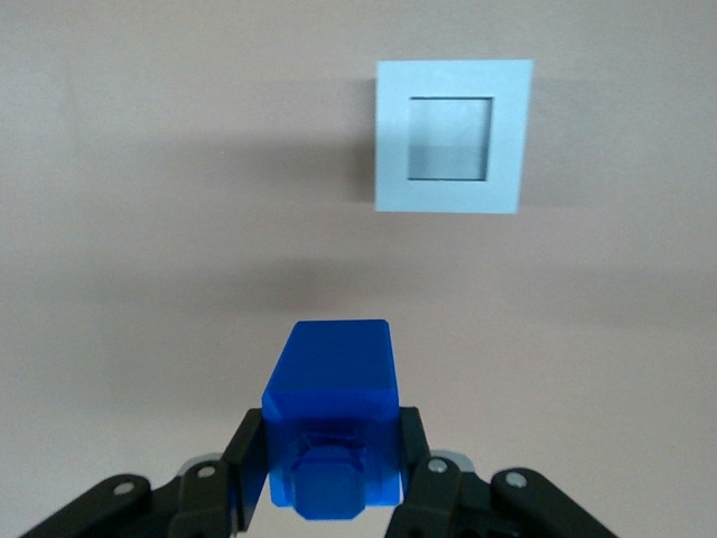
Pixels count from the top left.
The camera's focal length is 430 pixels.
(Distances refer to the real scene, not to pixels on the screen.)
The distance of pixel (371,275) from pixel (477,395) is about 156mm.
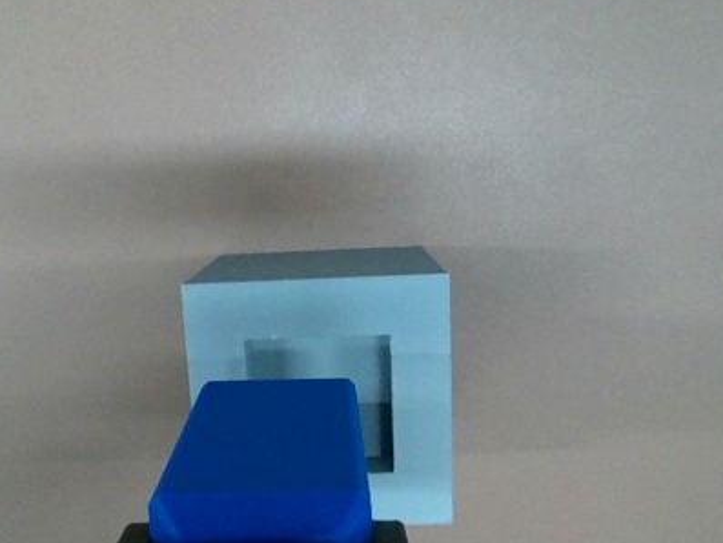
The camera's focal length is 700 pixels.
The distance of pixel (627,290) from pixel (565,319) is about 30mm.
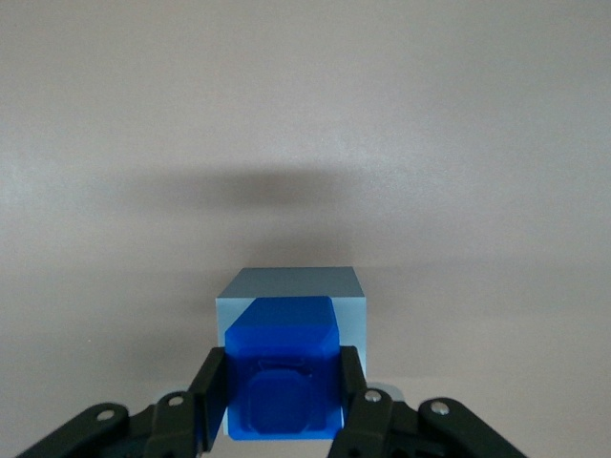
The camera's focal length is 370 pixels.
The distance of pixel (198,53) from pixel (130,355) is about 257mm.
